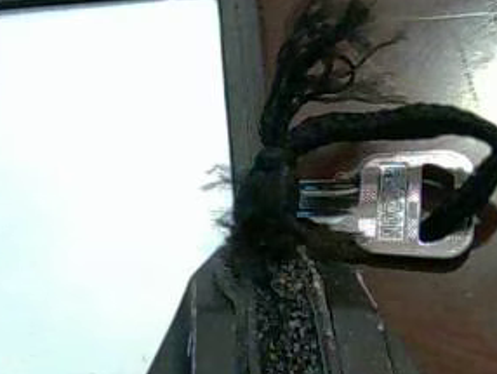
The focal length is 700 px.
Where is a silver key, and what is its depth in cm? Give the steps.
Pixel: (376, 206)
Edge pixels: (385, 153), (385, 254)
Size in pixels = 254 - 153 = 101 px
Physical size ~ 1.8 cm
Depth = focal length * physical size / size in pixels = 700 * 1.8 / 101 = 12.5 cm
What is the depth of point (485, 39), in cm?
13.6
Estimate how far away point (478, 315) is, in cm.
11.3
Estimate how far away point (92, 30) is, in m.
0.145
